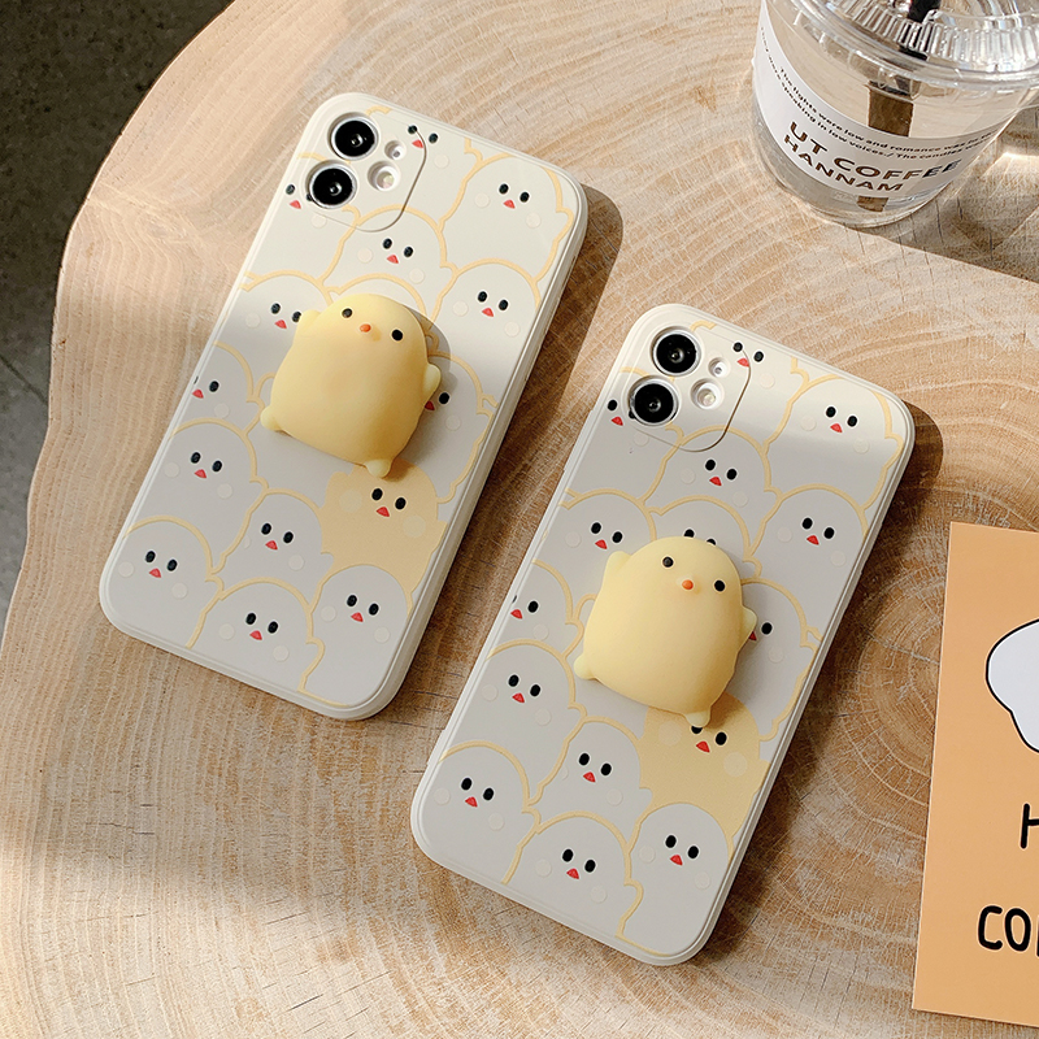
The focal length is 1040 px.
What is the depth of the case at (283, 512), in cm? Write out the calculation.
Edge pixels: (455, 128), (231, 678)
Real size parallel to the image plane ≈ 15.3 cm
Apparent size = √((455 − 231)² + (678 − 128)²) = 594 px
Distance = focal length × real size ÷ apparent size = 1040 × 15.3 ÷ 594 = 26.8 cm
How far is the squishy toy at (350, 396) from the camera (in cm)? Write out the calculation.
Edge pixels: (391, 299), (323, 452)
Real size parallel to the image plane ≈ 4.1 cm
Apparent size = √((391 − 323)² + (452 − 299)²) = 167 px
Distance = focal length × real size ÷ apparent size = 1040 × 4.1 ÷ 167 = 25.5 cm
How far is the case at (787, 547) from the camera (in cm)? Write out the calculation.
Edge pixels: (784, 345), (540, 911)
Real size parallel to the image plane ≈ 15.4 cm
Apparent size = √((784 − 540)² + (911 − 345)²) = 616 px
Distance = focal length × real size ÷ apparent size = 1040 × 15.4 ÷ 616 = 26.0 cm
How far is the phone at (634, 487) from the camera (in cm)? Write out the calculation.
Edge pixels: (788, 348), (543, 914)
Real size parallel to the image plane ≈ 15.4 cm
Apparent size = √((788 − 543)² + (914 − 348)²) = 617 px
Distance = focal length × real size ÷ apparent size = 1040 × 15.4 ÷ 617 = 26.0 cm
